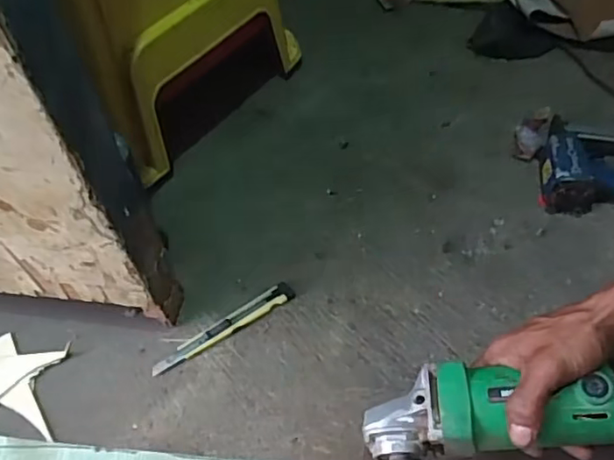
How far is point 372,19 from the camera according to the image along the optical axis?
93.0 centimetres

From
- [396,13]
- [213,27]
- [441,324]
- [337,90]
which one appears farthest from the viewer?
[396,13]

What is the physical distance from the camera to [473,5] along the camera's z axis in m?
0.941

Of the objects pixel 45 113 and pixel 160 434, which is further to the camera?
pixel 160 434

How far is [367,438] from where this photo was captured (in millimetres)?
449

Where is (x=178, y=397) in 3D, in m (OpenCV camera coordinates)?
(-0.125, 0.163, 0.569)

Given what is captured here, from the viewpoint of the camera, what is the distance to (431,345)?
1.961ft

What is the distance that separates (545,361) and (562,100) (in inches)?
20.58

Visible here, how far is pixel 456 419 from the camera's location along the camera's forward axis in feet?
1.399

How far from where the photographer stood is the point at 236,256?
2.142 ft

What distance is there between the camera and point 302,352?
0.593 m

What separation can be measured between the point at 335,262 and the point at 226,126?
0.252m

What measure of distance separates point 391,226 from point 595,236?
23.9 cm

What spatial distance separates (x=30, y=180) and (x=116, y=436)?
0.848ft

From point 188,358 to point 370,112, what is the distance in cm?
41.9

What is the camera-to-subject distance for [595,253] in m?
0.669

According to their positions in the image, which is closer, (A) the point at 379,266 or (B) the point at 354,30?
(A) the point at 379,266

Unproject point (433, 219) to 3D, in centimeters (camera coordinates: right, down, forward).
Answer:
(15.0, -1.2, 69.5)

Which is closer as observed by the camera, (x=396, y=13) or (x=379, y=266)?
(x=379, y=266)

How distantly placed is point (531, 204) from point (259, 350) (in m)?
0.373

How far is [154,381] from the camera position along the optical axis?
57.6cm

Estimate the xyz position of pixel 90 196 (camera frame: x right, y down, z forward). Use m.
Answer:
(-0.157, -0.024, 0.431)

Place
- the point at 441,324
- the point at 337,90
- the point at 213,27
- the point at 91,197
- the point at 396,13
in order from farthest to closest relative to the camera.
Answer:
the point at 396,13 → the point at 337,90 → the point at 213,27 → the point at 441,324 → the point at 91,197
